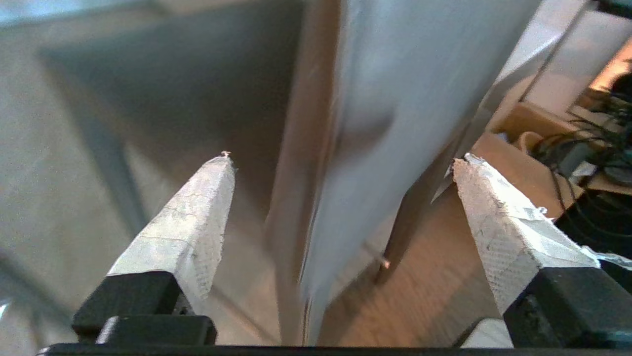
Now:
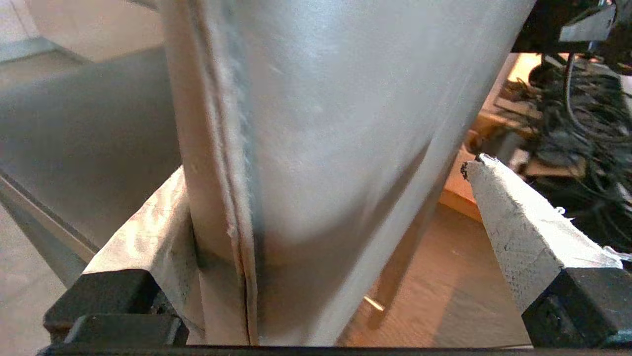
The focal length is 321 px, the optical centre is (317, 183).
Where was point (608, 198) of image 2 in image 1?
out of view
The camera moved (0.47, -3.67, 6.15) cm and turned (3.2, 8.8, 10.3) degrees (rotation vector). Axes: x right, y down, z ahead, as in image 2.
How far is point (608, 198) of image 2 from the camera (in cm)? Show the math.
Same point in image 1: out of view, so can't triangulate
Depth by eye ≈ 74.6 cm
